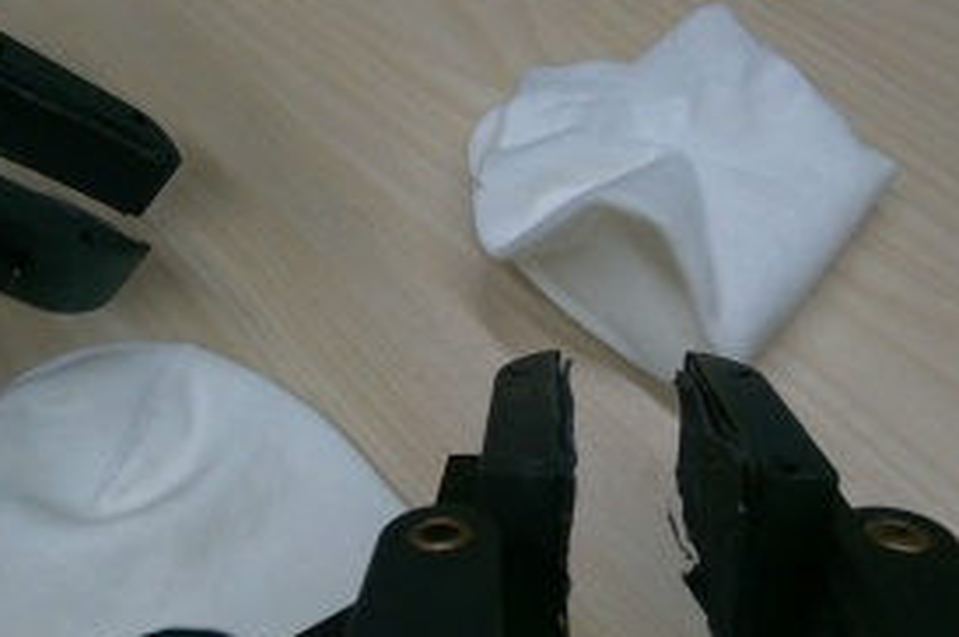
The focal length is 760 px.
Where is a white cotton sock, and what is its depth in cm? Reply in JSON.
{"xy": [684, 183], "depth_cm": 17.1}
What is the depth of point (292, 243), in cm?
19.2
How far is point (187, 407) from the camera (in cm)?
17.1
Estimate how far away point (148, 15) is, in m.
0.226
